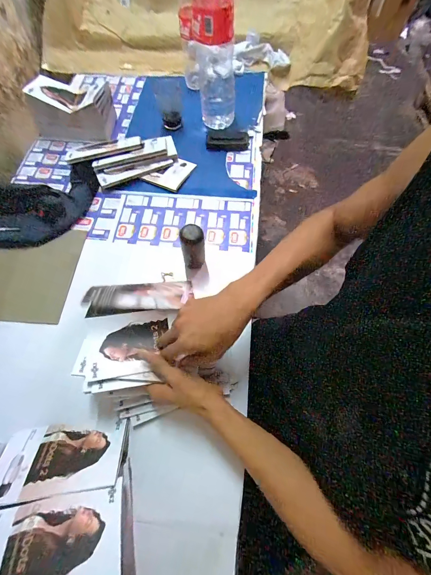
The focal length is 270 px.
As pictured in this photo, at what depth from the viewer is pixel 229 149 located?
0.67 m

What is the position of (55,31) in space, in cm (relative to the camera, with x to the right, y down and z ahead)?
(-47.4, -75.8, 78.8)

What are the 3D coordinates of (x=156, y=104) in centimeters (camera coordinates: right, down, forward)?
(-16.0, -50.1, 72.9)

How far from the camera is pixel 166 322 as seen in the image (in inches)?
17.08

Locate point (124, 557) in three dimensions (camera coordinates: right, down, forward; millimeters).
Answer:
(-101, 301, 297)

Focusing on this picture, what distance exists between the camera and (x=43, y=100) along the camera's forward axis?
62.6cm

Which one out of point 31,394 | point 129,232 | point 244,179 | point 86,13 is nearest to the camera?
point 31,394

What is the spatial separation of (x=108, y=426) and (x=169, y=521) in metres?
0.15

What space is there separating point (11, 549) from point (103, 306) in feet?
0.94

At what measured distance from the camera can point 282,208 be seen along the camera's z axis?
5.775ft

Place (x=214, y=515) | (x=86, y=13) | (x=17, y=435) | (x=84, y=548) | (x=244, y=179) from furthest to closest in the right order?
(x=86, y=13) > (x=244, y=179) > (x=17, y=435) > (x=214, y=515) > (x=84, y=548)

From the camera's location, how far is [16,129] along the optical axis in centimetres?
74.2

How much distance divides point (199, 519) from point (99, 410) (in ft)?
0.70

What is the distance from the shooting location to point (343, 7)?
721 mm

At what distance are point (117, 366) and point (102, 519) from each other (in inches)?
6.78

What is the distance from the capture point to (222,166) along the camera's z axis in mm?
659

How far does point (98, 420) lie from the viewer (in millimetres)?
412

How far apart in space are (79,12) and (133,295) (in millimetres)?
944

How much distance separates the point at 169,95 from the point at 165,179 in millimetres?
327

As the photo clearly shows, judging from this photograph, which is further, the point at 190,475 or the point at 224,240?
the point at 224,240

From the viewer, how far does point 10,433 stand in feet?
1.38

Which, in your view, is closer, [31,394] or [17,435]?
[17,435]
